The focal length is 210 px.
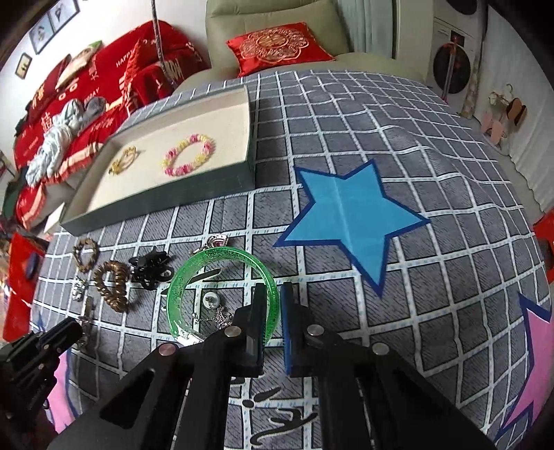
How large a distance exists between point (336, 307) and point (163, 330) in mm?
130

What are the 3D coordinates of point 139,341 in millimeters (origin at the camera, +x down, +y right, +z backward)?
(87, -109, -136)

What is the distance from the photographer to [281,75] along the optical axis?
14.02 inches

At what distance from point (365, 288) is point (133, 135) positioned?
1.411 feet

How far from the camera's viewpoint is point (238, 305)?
14.4cm

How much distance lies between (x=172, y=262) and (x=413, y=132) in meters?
0.323

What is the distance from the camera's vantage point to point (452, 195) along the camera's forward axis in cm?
15.8

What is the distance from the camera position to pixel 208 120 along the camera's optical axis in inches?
11.15

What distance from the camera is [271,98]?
297 mm

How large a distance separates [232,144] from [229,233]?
0.125m

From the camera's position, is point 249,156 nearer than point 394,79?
Yes

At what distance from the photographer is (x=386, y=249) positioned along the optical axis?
5.78 inches

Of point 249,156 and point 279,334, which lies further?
point 249,156

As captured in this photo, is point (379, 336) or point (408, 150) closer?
point (379, 336)

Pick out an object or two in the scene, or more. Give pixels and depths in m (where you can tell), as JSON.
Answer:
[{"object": "green bangle", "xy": [194, 273]}, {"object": "grey grid cloth", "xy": [432, 305], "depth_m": 0.118}, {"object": "blue star", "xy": [350, 217], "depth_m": 0.165}]

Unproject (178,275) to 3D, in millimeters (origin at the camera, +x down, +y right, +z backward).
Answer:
(28, -65, -138)

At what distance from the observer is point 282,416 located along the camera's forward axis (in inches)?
3.88

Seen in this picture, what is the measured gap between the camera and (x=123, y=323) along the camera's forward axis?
5.74 inches
